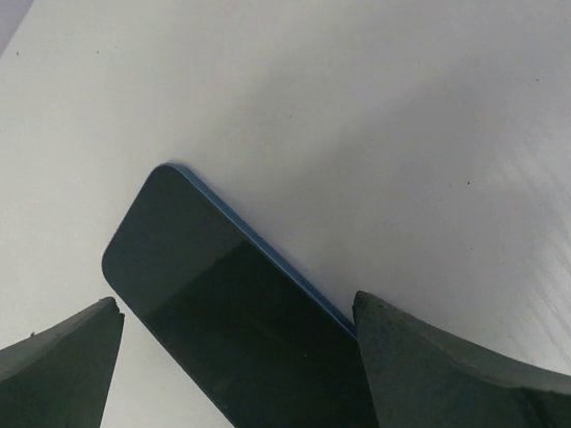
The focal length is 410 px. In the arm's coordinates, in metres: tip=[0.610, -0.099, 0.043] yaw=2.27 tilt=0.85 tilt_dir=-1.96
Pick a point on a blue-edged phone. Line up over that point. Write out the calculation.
Blue-edged phone: at (240, 332)
Spot straight below the gripper: (254, 294)
Error right in the image: about -0.007 m
Error up in the image: about -0.018 m
Image right, in the arm's axes = (cos(yaw), sin(yaw)) = (cos(2.27), sin(2.27)) = (-0.644, 0.765)
Image up, in the arm's axes = (-sin(yaw), cos(yaw)) = (-0.765, -0.644)
Move = error right * image right + error up * image up = -0.007 * (-0.644, 0.765) + (-0.018) * (-0.765, -0.644) = (0.018, 0.006) m
Goal = tip + move = (0.610, -0.099) + (0.018, 0.006) = (0.628, -0.093) m
Distance to move = sqrt(0.018^2 + 0.006^2) = 0.019 m
Already lined up (within 0.02 m)? 0.019 < 0.02, so yes
